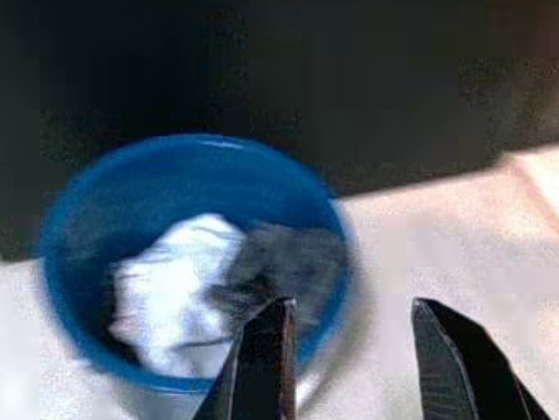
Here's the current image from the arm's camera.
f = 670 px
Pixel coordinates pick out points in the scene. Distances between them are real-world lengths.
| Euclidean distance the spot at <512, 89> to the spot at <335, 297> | 501 mm |
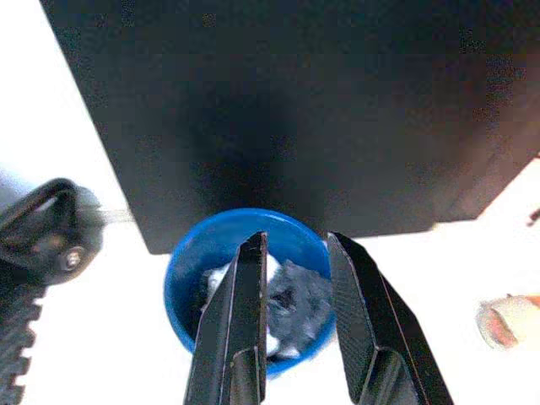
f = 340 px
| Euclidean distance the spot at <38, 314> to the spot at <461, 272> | 1064 mm |
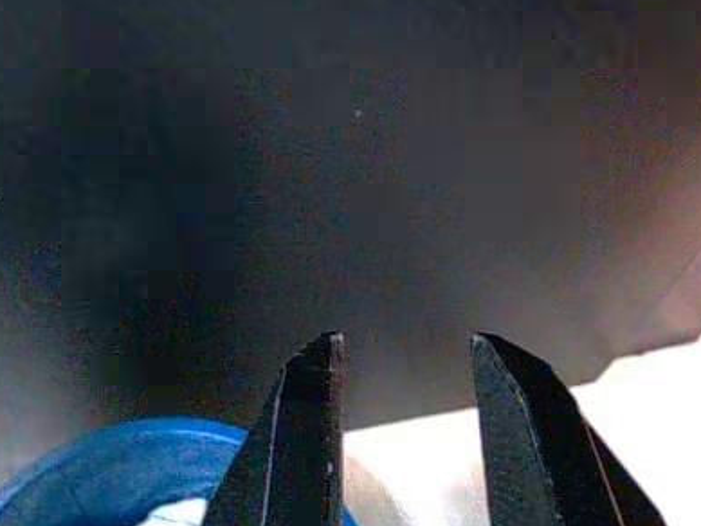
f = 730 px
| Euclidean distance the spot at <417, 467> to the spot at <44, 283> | 489 mm |
